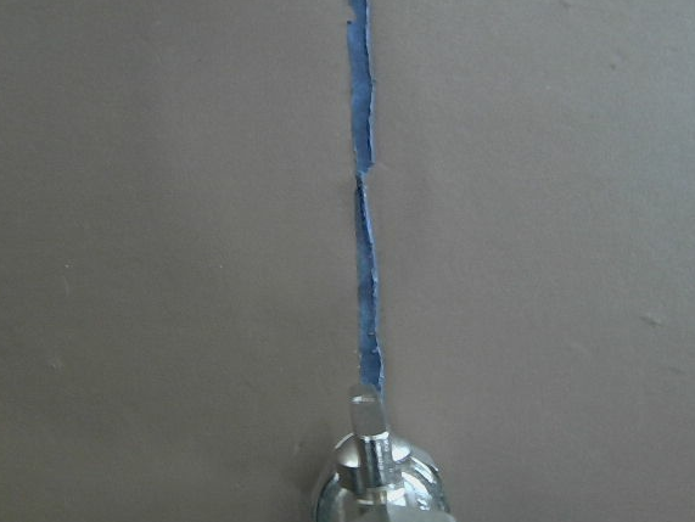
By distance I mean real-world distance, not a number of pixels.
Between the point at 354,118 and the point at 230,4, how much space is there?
0.205 ft

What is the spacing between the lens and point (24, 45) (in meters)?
0.209

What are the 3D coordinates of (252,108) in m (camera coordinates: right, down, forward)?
(-0.035, -0.056, 0.211)

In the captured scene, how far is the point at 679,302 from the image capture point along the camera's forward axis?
213 mm

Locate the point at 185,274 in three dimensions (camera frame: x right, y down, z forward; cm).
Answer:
(-5.9, 0.5, 20.8)

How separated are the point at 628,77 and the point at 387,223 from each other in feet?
0.357

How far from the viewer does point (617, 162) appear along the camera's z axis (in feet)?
0.704

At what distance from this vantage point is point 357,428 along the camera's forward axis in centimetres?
17.5

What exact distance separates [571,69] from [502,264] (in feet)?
0.260

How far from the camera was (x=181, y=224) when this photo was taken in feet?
0.683

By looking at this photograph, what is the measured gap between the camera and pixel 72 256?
0.677ft

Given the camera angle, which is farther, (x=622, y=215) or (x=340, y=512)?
(x=622, y=215)

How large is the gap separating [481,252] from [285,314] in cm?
7.7

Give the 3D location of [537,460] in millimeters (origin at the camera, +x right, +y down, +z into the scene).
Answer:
(71, 75, 209)

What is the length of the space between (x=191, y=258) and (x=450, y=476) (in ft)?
0.410

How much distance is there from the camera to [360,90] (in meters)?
0.212

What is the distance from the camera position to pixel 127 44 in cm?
21.0

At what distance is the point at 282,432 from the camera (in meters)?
0.206

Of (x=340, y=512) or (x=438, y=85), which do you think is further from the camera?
(x=438, y=85)

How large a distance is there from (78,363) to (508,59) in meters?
0.195

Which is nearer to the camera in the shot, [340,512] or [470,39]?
[340,512]
